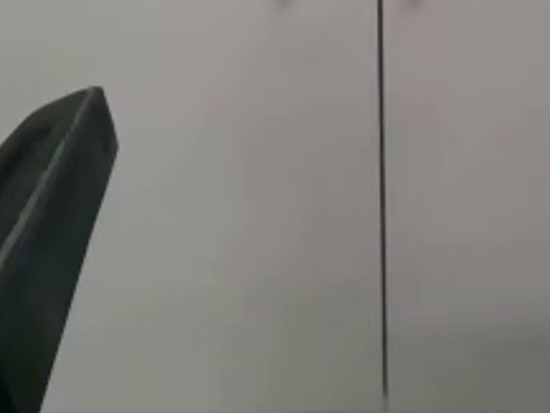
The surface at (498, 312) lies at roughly 0.696 metres from the camera.
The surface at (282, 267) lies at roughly 0.686 metres from the camera.
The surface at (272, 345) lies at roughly 0.748 metres from the camera.
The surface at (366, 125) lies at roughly 0.589 metres from the camera.
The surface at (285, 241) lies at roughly 0.667 metres from the camera.
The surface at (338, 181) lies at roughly 0.623 metres from the camera.
